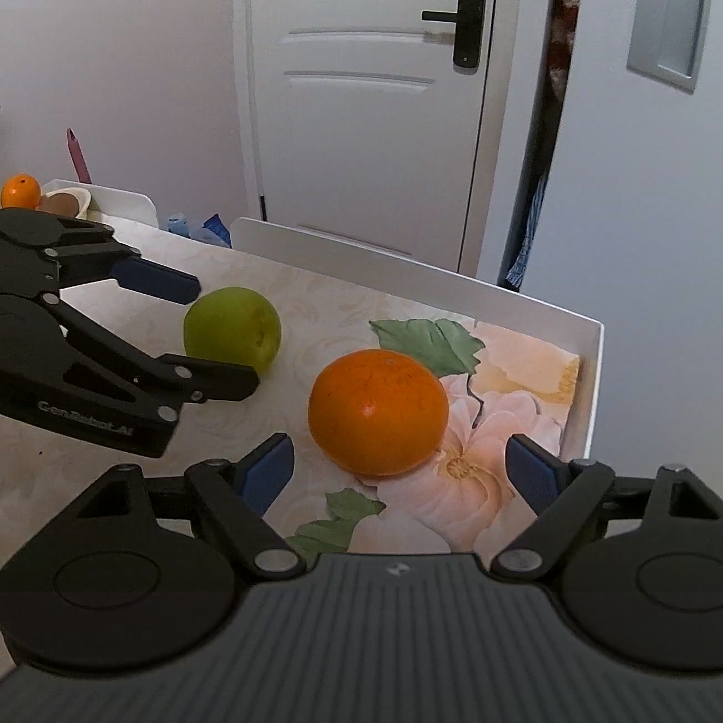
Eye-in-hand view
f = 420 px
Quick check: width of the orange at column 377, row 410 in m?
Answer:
0.060 meters.
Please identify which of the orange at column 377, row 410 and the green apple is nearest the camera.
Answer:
The orange.
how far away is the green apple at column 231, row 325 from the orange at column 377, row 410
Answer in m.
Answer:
0.089 meters.
